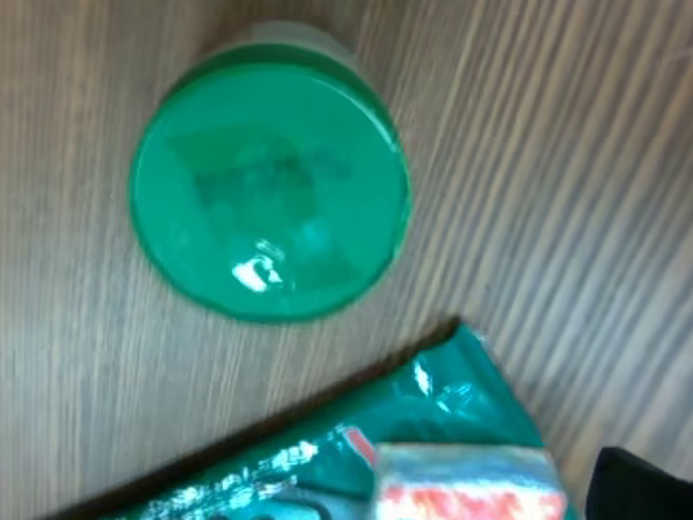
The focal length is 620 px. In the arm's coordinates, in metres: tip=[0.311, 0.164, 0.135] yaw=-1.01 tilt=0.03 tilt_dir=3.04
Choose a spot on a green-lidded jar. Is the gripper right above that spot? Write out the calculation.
Green-lidded jar: pixel (269, 200)
Spot straight below the gripper: (295, 278)
Error right in the image ~ -0.007 m
Error up in the image ~ 0.020 m
Image right, in the arm's axes = (cos(yaw), sin(yaw)) = (cos(-1.01), sin(-1.01)) = (0.532, -0.847)
Image up, in the arm's axes = (-sin(yaw), cos(yaw)) = (0.847, 0.532)
Move = error right * image right + error up * image up = -0.007 * (0.532, -0.847) + 0.020 * (0.847, 0.532) = (0.013, 0.017) m
New position = tip + move = (0.311, 0.164) + (0.013, 0.017) = (0.324, 0.181) m
Distance to move = sqrt(0.013**2 + 0.017**2) = 0.021 m
Lined up (within 0.02 m)? 0.021 >= 0.02, so no
